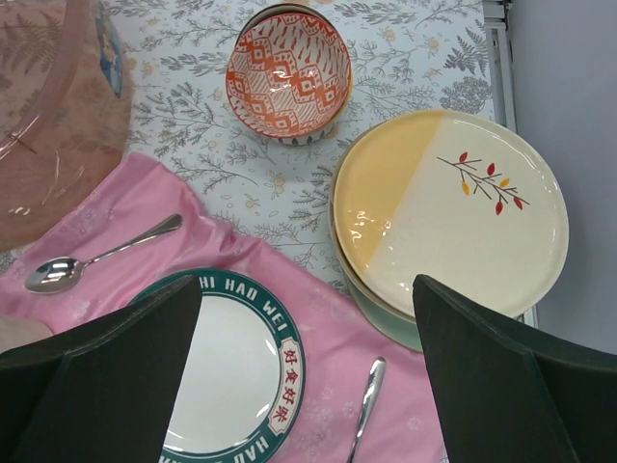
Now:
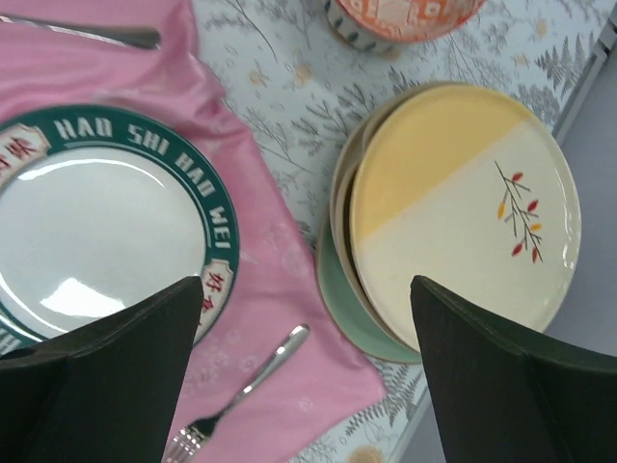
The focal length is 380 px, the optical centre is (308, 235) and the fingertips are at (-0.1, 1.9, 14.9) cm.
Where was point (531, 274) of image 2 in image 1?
[525, 218]
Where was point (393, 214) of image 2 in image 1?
[379, 238]
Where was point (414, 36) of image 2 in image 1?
[326, 118]
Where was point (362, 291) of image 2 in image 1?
[392, 307]
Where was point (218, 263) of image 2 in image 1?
[286, 342]
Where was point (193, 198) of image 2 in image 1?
[247, 305]
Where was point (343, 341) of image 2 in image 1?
[415, 355]
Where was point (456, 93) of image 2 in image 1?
[379, 131]
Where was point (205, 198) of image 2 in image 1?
[254, 300]
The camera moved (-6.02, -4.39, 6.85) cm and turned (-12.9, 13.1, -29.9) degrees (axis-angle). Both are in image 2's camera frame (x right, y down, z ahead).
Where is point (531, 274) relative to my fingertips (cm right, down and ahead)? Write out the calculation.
Match in image 1: (525, 218)
Lens distortion: small
Without the rotation = (525, 218) rotated by (12.9, -13.1, 29.9) degrees = (428, 221)
Parallax in x = 428 - 531 = -103 px
Pixels from centre = 428 - 308 = 120 px
Depth = (focal length * move right - pixels from centre * move ahead) / parallax = (380 * (-6.02) - 120 * 6.85) / (-103) = (-2287.6 - 822) / (-103) = -3109.6 / (-103) = 30.2 cm
Right of the camera: about 17.9 cm
Down from the camera: about 3.1 cm
From the fingertips = (right, down, depth) - fingertips = (17.9, 3.1, 30.2) - (-0.1, 1.9, 14.9) = (18.0, 1.2, 15.3) cm
Between the fingers? no
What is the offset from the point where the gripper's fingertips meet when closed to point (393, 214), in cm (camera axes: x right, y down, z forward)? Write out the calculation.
Match in image 1: (379, 238)
Lens distortion: small
Without the rotation = (379, 238) rotated by (12.9, -13.1, 29.9) degrees = (306, 168)
Parallax in x = 306 - 393 = -87 px
Pixels from centre = 306 - 308 = -2 px
Depth = (focal length * move right - pixels from centre * move ahead) / parallax = (380 * (-6.02) - (-2) * 6.85) / (-87) = (-2287.6 - (-13.7)) / (-87) = -2273.9 / (-87) = 26.1 cm
Right of the camera = (x - centre x) * depth / focal length = (393 - 308) * 26.1 / 380 = 5.8 cm
Down from the camera = (y - centre y) * depth / focal length = (214 - 235) * 26.1 / 380 = -1.4 cm
From the fingertips = (right, down, depth) - fingertips = (5.8, -1.4, 26.1) - (-0.1, 1.9, 14.9) = (5.9, -3.3, 11.2) cm
Between the fingers? no
